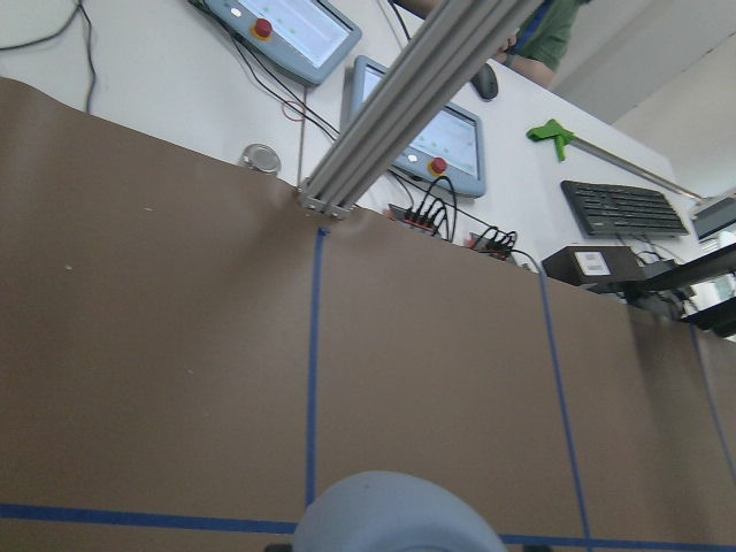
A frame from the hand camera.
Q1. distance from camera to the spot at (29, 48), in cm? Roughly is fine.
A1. 62

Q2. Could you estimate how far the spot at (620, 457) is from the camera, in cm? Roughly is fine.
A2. 69

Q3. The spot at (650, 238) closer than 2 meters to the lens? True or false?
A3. True.

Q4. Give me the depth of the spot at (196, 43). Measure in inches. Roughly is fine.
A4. 30

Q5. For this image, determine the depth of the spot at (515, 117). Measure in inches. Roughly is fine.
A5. 41

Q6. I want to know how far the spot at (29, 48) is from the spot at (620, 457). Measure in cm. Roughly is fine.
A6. 88

